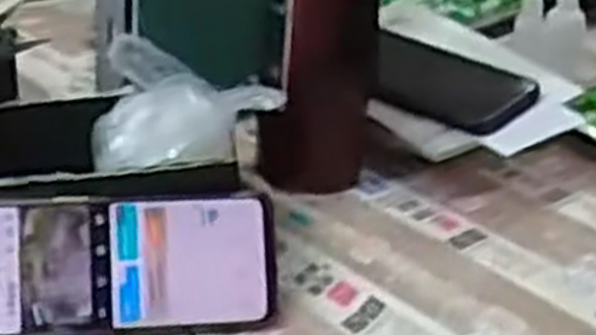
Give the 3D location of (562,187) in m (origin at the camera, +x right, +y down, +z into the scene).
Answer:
(0.181, 0.014, 0.768)

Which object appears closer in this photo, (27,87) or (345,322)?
(345,322)

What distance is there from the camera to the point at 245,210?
24.95 inches

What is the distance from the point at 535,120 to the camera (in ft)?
2.414

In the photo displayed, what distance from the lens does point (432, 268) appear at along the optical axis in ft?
2.148

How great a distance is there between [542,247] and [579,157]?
0.406ft

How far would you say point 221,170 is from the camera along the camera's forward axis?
63.8cm

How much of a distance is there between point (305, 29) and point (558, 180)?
8.58 inches

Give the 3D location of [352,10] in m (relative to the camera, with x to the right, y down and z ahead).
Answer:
(0.033, -0.095, 0.672)

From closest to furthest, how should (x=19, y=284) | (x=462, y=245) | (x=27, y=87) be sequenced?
1. (x=19, y=284)
2. (x=462, y=245)
3. (x=27, y=87)

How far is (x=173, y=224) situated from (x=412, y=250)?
0.145 m

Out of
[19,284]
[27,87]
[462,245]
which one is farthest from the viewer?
[27,87]

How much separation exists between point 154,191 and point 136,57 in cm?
11.7

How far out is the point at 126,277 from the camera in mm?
621

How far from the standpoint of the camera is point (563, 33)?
0.901 meters

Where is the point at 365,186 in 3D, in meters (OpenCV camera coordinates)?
(0.045, 0.012, 0.746)

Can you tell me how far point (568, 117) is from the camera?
0.743 meters

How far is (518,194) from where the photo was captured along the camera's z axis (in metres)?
0.739

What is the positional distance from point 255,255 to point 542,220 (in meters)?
0.200

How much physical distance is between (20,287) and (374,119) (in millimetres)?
258

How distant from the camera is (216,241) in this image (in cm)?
62.9
